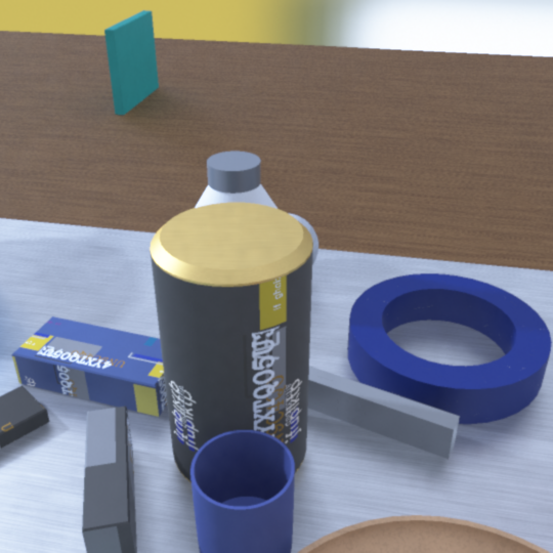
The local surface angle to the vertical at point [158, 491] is 90 degrees.
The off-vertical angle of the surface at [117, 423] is 90 degrees.
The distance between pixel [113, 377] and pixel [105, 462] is 6.7 cm.
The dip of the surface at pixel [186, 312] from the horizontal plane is 90 degrees.
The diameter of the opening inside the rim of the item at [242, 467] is 3.8 cm.
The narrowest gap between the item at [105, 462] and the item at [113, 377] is 2.4 cm.
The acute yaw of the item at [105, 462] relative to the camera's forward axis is 12 degrees.
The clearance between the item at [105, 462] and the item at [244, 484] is 2.5 cm.
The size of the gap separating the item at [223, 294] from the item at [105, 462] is 1.9 cm.
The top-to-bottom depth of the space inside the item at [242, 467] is 3.9 cm.
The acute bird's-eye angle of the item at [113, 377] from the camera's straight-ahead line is 72 degrees.
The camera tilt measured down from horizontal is 31 degrees.
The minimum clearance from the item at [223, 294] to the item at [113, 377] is 1.6 cm.
